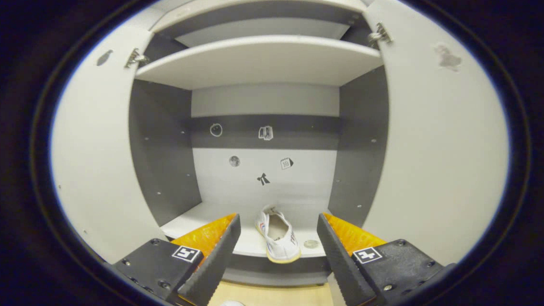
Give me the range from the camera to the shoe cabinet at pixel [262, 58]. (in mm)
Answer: About 246 millimetres from the camera.
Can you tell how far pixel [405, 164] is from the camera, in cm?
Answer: 14 centimetres.
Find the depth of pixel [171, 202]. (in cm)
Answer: 37 centimetres or so.
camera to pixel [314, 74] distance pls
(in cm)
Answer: Its depth is about 33 centimetres.
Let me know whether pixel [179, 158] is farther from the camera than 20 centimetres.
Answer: Yes
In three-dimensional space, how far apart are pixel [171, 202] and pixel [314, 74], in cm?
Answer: Around 57 centimetres.
